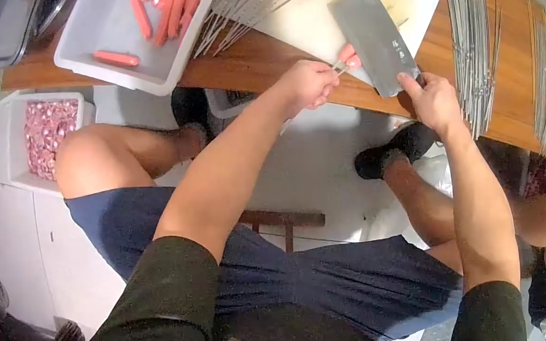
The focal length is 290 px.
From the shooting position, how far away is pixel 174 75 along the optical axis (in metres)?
0.40

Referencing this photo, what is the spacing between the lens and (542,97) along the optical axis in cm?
44.8

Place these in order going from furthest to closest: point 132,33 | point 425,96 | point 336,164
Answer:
point 336,164, point 132,33, point 425,96

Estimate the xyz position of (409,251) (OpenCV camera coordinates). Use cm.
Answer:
(24.0, 14.4, 45.6)

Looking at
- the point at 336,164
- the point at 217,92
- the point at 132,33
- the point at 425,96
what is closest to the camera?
the point at 425,96

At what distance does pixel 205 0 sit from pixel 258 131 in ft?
0.76

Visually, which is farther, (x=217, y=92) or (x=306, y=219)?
(x=306, y=219)

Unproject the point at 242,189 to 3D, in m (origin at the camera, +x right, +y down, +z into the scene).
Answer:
(-0.039, 0.023, 0.368)

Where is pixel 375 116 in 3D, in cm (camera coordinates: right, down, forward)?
(29.0, -15.5, 77.6)

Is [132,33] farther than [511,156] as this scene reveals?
No

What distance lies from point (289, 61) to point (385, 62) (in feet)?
0.54

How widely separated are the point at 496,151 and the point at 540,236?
324 mm

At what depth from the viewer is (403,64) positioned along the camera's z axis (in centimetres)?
41.8

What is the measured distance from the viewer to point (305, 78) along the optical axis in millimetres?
401

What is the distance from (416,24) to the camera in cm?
43.4

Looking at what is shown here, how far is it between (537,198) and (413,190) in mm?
545

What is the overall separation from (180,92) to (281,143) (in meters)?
0.32

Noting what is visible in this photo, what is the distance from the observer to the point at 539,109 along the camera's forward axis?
45.5 centimetres

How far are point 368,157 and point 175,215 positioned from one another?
0.62 metres

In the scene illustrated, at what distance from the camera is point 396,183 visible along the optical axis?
0.64 m

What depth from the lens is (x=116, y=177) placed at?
34.0 centimetres

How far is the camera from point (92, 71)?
1.355 feet

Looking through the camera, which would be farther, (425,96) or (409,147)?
(409,147)
